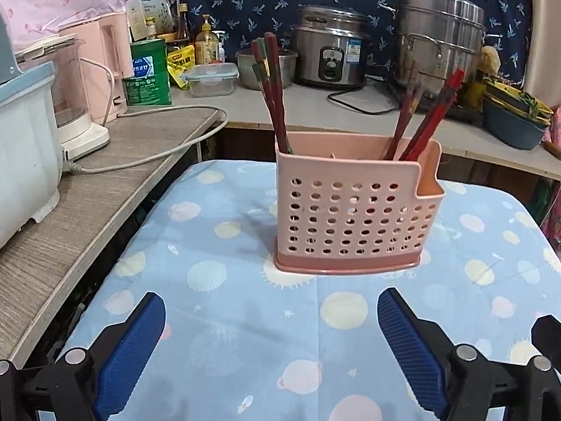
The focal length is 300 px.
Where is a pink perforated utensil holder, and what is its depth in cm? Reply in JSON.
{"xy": [350, 210], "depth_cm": 29.2}
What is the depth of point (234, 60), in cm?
115.7
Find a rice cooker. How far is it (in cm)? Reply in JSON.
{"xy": [331, 38], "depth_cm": 75.4}
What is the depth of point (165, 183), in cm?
50.2
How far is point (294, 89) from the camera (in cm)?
85.5
